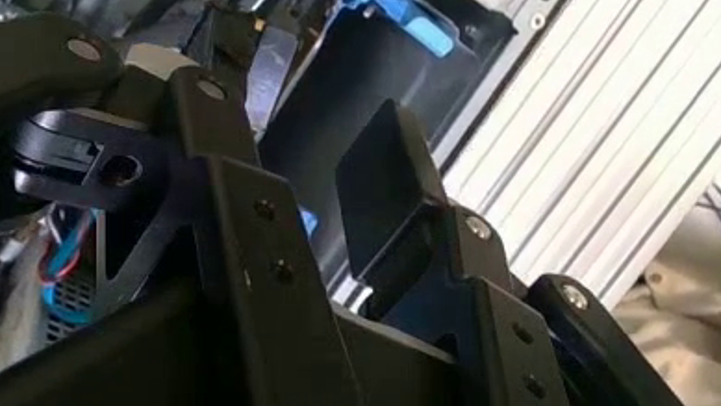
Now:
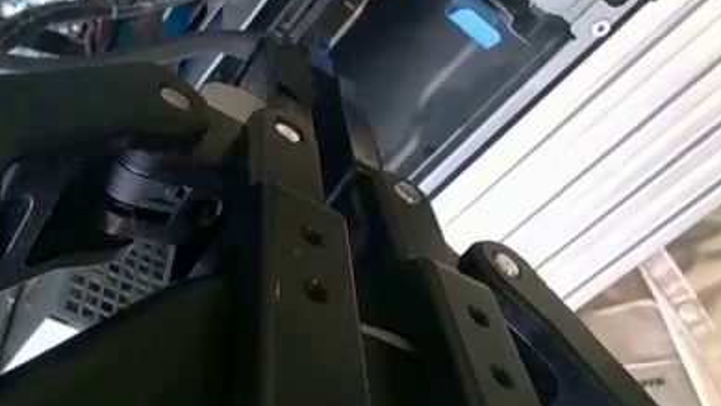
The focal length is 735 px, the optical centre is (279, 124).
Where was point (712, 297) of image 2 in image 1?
hidden
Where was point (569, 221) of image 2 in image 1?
hidden
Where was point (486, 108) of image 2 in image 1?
[448, 118]
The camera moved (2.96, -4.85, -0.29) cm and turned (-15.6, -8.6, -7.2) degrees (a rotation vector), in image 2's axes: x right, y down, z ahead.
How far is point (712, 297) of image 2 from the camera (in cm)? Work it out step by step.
In image 1: hidden, so can't triangulate
Estimated depth: about 66.7 cm
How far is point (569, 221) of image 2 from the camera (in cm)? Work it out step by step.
In image 1: hidden, so can't triangulate
Estimated depth: about 46.3 cm
